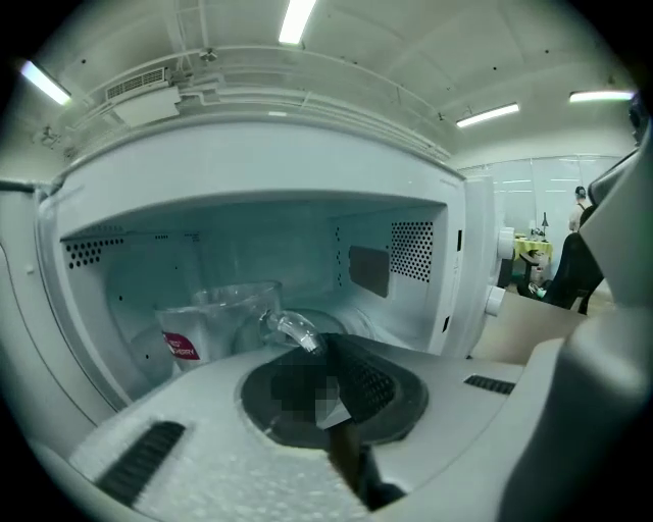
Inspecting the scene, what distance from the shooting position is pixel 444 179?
0.105 m

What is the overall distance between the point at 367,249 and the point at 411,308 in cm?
11.2

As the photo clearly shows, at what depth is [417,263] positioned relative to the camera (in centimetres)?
16.0

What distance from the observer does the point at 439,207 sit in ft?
0.407

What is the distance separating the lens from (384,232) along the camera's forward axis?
0.206 m

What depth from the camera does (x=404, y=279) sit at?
0.179 meters

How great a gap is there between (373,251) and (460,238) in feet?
0.393

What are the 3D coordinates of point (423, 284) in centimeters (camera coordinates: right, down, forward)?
(10.8, 2.8, 15.3)

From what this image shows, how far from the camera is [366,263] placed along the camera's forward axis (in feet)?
0.824

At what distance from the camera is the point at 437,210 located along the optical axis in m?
0.126

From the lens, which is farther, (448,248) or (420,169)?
(448,248)

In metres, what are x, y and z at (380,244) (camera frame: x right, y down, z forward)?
(0.078, -0.023, 0.217)

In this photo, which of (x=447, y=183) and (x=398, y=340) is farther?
(x=398, y=340)

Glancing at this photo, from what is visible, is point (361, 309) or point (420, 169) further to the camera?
point (361, 309)

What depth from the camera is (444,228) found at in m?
0.124

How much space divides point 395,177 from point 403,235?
99mm

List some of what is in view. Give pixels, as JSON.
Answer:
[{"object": "clear glass cup", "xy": [220, 322]}]

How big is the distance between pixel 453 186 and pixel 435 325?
14.8 cm
